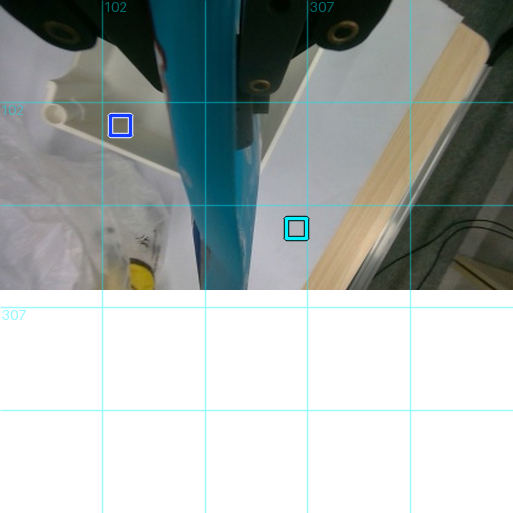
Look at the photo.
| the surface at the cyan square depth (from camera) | 0.357 m |
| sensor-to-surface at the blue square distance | 0.272 m |
